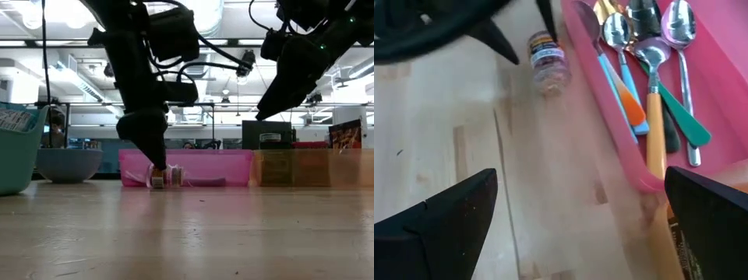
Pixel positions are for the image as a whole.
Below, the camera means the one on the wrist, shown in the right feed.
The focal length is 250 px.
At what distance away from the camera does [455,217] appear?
0.239 feet

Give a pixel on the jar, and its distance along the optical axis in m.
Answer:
[548,57], 0.246 m

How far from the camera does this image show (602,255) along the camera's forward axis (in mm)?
207

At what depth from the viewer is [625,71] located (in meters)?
0.275

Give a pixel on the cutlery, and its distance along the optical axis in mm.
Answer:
[654,68], 270 mm

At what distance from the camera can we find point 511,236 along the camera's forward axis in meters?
0.215

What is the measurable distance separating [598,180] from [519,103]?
116 millimetres

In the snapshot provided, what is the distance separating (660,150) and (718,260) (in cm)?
15.9

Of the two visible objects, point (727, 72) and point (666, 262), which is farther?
point (727, 72)

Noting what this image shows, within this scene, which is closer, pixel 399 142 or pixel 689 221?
pixel 689 221

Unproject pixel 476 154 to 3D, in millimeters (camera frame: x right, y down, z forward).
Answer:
(-82, 14, 248)

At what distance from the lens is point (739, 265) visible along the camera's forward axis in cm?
7.3

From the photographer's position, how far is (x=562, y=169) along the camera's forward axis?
0.785ft

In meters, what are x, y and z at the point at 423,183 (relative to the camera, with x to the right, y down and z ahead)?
(-0.128, 0.041, 0.237)

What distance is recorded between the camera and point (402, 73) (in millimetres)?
294

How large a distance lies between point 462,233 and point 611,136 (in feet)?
0.637

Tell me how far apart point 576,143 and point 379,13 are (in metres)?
0.188

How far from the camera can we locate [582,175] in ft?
0.775

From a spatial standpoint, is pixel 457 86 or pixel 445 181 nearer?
pixel 445 181
